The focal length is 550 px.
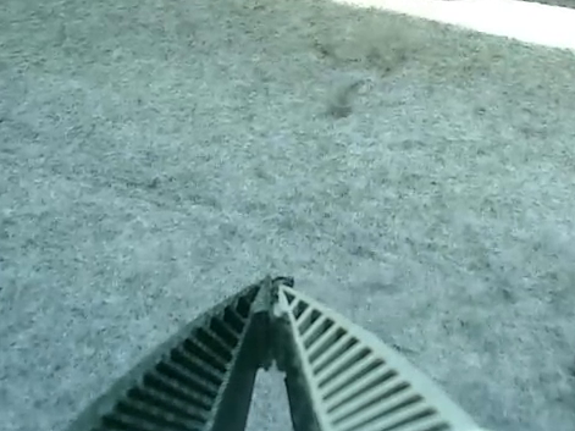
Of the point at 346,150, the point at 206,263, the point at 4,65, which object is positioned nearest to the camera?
the point at 206,263

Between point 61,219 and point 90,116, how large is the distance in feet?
0.200

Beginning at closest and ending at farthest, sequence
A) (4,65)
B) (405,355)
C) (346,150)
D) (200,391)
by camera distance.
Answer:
(200,391)
(405,355)
(346,150)
(4,65)

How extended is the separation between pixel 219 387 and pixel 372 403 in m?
0.026

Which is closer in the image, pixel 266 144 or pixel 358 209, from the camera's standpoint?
pixel 358 209

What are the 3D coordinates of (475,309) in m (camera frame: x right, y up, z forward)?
(0.070, -0.035, 0.205)

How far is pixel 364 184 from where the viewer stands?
24.1 cm

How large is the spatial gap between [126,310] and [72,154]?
0.088 m

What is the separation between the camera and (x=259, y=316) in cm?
12.0

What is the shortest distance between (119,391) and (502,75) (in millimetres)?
257

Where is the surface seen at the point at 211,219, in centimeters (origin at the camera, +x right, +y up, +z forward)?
(-3.2, -0.2, 23.3)

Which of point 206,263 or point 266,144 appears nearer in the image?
point 206,263

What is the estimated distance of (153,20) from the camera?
31.6 cm

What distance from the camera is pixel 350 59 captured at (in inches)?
11.48

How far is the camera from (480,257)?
0.715ft

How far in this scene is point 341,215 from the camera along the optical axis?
0.761ft

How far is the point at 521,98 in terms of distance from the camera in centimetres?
27.1

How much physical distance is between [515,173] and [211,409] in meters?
0.198

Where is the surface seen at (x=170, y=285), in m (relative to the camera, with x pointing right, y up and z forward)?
(-0.045, -0.027, 0.216)

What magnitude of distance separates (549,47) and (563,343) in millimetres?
174

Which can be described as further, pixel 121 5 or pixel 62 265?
pixel 121 5

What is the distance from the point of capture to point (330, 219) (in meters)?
0.231

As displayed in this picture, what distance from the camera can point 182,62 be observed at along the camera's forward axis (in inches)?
11.56
